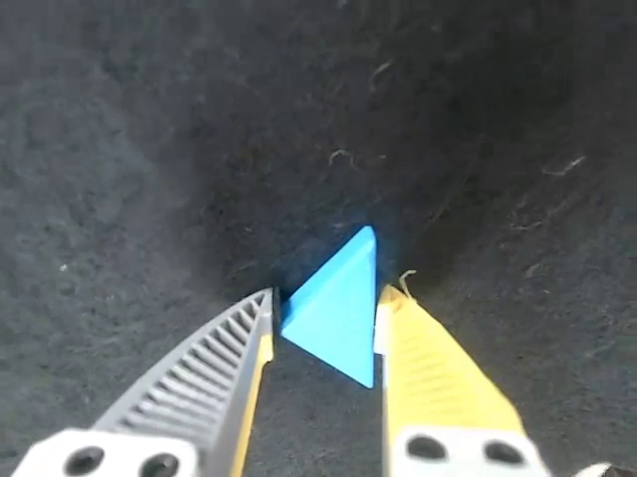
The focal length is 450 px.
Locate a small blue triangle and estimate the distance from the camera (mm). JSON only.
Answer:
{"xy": [337, 309], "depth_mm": 125}

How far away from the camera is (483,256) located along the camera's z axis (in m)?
0.129

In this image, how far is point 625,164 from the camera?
0.117 meters

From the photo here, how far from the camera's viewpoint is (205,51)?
93 millimetres

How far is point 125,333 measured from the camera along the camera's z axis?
0.129 m

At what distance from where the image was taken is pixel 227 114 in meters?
0.101

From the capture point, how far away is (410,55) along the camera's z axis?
0.099 metres

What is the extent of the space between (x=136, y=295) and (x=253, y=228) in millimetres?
38

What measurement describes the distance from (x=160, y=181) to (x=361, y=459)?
129 mm

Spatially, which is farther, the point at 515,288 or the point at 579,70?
the point at 515,288

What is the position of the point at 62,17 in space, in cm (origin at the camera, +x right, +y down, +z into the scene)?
(-4.7, -4.2, 8.7)

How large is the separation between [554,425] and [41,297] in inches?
7.19

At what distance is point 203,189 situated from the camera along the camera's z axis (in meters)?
0.109

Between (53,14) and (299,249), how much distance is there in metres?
0.074

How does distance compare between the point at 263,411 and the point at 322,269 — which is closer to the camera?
the point at 322,269

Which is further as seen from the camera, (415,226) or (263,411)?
(263,411)

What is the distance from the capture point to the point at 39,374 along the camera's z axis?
0.437 feet

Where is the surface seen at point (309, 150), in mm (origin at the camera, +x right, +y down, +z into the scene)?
(0, -20, 107)
